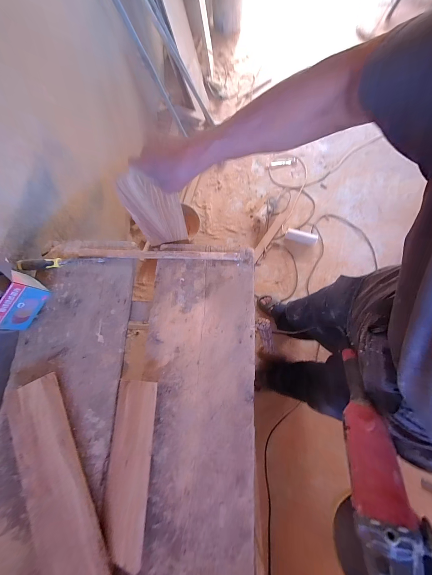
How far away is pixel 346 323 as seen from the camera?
550 millimetres

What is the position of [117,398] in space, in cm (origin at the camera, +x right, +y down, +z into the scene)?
(-26.1, 29.5, 58.0)

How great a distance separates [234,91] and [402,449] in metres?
2.354

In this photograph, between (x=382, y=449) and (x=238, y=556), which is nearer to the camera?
(x=382, y=449)

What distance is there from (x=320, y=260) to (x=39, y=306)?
142.0 centimetres

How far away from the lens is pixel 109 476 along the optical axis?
52.6cm

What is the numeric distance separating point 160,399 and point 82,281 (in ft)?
1.379

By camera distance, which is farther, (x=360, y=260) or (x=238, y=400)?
(x=360, y=260)

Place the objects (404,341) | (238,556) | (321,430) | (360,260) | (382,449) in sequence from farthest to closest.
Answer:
(360,260), (321,430), (238,556), (382,449), (404,341)

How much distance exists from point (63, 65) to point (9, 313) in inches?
52.38

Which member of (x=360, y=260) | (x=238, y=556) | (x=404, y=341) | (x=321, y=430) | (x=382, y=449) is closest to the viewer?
(x=404, y=341)

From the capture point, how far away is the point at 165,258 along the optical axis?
679mm

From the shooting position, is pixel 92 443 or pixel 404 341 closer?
pixel 404 341

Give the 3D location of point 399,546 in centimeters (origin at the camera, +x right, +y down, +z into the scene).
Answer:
(27.5, 38.8, 32.8)

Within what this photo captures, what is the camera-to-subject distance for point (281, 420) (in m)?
1.208

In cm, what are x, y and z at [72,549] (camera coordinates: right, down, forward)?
(-31.4, 57.5, 48.1)

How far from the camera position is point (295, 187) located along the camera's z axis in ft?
5.219

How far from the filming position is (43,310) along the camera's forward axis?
25.48 inches

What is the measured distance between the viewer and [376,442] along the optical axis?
1.319 feet

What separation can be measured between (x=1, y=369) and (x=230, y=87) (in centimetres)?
232.1

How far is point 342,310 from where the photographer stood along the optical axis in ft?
1.812

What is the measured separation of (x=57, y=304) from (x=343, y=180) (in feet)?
5.935

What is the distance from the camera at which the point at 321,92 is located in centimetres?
27.3
